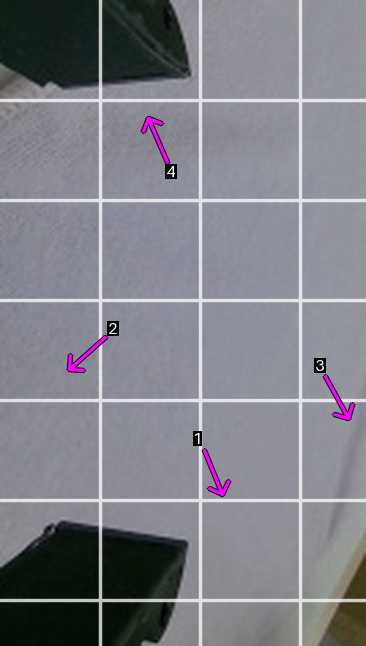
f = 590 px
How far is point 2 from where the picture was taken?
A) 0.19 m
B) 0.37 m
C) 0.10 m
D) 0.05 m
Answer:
A)
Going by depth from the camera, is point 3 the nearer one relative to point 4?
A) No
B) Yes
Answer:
A)
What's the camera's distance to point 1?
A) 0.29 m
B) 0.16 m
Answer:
A)
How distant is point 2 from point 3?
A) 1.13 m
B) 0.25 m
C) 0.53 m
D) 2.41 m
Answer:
B)
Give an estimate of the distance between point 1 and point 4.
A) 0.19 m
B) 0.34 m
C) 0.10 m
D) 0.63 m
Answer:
A)
